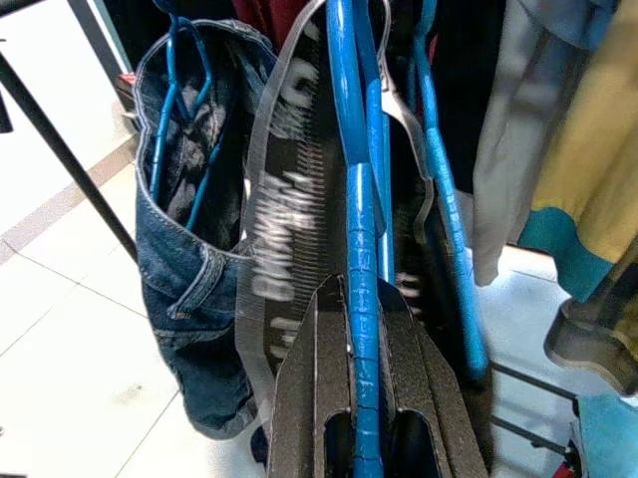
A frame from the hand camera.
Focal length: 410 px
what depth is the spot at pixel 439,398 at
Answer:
6.8 centimetres.
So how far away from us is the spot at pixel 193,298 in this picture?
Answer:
25.9 centimetres.
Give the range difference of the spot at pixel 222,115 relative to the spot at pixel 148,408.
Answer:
-59.9 centimetres.
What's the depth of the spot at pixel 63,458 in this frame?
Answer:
86.7 centimetres.
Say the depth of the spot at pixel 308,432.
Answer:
6.3 centimetres.
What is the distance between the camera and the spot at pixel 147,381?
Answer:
94.4 centimetres.
